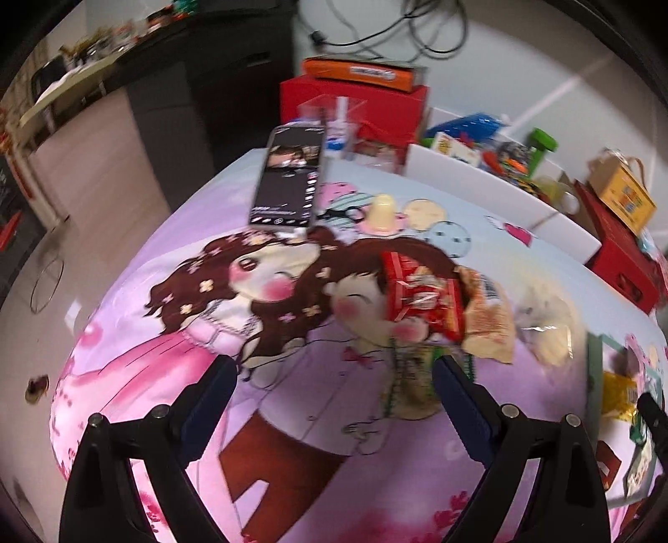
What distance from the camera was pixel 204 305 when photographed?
225 millimetres

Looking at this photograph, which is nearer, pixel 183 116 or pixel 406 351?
pixel 406 351

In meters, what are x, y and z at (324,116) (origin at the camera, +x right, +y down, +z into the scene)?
(-0.015, -0.300, 0.379)

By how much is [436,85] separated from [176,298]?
706 millimetres

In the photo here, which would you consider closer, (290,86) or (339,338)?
(339,338)

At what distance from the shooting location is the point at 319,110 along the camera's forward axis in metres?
0.372

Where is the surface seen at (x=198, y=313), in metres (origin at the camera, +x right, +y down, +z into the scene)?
(-0.128, 0.024, 0.220)

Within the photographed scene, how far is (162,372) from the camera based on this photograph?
0.186 m

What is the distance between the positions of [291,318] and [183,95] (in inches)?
18.12

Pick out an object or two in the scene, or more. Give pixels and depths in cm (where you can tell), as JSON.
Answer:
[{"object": "tan bag", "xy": [487, 313], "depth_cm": 19.3}, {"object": "phone", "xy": [288, 178], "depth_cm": 28.4}, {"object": "green-striped packet", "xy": [411, 376], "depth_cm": 17.8}, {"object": "clear-wrapped bun", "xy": [543, 322]}, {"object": "red bag", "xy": [422, 293], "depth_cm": 19.3}]

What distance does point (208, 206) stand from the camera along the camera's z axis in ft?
0.975

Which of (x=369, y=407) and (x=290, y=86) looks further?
(x=290, y=86)

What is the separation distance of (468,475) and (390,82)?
0.595 m

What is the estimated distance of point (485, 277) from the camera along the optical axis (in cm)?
21.5

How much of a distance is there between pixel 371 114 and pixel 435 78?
0.826 ft

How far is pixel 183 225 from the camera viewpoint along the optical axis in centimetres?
27.7

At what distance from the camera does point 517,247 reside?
0.937 ft

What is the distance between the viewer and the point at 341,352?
0.206 m
